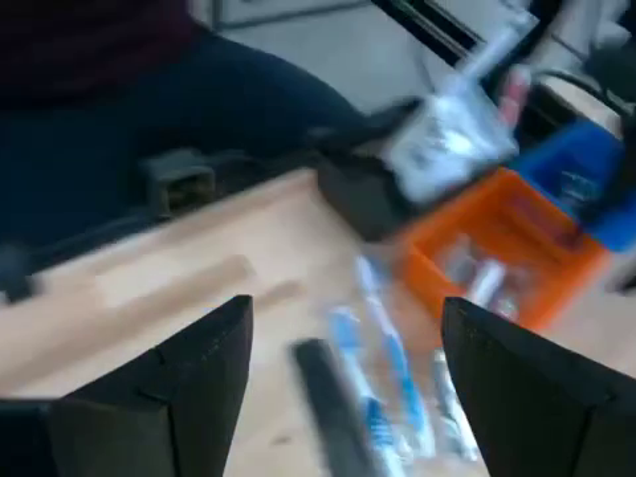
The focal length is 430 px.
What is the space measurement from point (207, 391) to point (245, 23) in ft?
7.667

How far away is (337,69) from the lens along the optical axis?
2027mm

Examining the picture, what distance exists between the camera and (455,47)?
57.0 cm

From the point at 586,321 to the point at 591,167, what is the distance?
0.596 ft

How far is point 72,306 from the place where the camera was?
312 millimetres

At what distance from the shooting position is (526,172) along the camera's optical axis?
442 millimetres

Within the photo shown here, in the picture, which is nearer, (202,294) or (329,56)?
(202,294)

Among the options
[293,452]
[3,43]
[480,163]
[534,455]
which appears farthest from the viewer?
[3,43]

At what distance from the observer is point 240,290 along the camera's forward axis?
34.7 centimetres

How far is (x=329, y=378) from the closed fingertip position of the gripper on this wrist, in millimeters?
227

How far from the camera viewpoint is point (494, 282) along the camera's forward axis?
1.274 ft

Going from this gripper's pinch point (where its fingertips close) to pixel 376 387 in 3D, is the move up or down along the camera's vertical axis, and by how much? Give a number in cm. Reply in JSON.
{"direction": "down", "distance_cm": 9.3}

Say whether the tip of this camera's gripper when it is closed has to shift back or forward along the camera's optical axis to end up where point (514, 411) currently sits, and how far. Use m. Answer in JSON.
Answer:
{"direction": "back", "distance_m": 0.034}

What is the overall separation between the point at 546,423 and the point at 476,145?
0.350m

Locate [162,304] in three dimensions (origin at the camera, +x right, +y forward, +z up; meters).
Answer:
(-0.120, 0.328, -0.050)

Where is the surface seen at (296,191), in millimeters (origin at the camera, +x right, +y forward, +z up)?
(-21, 420, 46)

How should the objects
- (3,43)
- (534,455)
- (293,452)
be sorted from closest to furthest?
1. (534,455)
2. (293,452)
3. (3,43)

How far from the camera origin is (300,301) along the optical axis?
353mm

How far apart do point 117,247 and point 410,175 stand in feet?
0.870

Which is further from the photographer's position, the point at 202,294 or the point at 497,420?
the point at 202,294

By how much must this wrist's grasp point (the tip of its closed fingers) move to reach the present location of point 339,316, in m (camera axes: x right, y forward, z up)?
(0.010, 0.243, -0.044)

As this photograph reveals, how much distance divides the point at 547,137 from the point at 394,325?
338 mm

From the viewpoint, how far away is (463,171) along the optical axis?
38.2 centimetres

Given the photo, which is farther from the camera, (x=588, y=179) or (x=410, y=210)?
(x=588, y=179)

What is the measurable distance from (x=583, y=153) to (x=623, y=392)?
1.632 feet

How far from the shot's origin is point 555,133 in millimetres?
522

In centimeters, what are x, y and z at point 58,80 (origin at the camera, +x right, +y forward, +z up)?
(-32.4, 52.7, 19.8)
